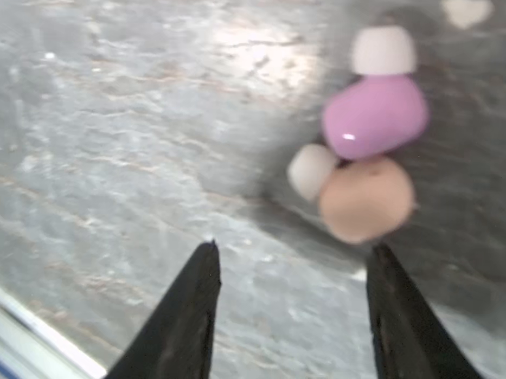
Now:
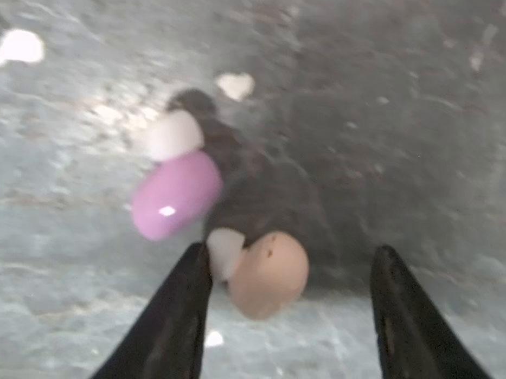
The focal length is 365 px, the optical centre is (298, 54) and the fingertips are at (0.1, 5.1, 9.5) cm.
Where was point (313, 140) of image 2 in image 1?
out of view
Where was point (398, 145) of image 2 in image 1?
out of view
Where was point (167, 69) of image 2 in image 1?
out of view
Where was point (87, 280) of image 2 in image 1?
[254, 176]
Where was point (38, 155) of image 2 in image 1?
[235, 44]
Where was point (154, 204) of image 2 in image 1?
[342, 123]
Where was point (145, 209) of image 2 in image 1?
[332, 125]
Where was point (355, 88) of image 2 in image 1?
out of view
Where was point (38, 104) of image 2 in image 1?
out of view
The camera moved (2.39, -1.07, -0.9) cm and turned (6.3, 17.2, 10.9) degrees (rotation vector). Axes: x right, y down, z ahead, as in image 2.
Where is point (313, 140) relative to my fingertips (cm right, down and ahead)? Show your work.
In image 1: out of view, so can't triangulate
Estimated depth ≈ 9.1 cm
Right of the camera = (x − centre x) × depth ÷ focal length = (313 − 298) × 9.1 ÷ 365 = 0.4 cm
Down from the camera = (y − centre y) × depth ÷ focal length = (140 − 54) × 9.1 ÷ 365 = 2.1 cm
From the fingertips = (right, down, depth) − fingertips = (0.4, 2.1, 9.1) − (0.1, 5.1, 9.5) = (0.3, -3.0, -0.4) cm
Between the fingers? no
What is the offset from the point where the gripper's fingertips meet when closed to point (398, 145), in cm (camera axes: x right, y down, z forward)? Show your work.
In image 1: out of view, so can't triangulate
Estimated depth ≈ 9.1 cm
Right of the camera ≈ 2.5 cm
Down from the camera ≈ 2.1 cm
From the fingertips = (right, down, depth) − fingertips = (2.5, 2.1, 9.1) − (0.1, 5.1, 9.5) = (2.4, -3.0, -0.4) cm
Between the fingers? no
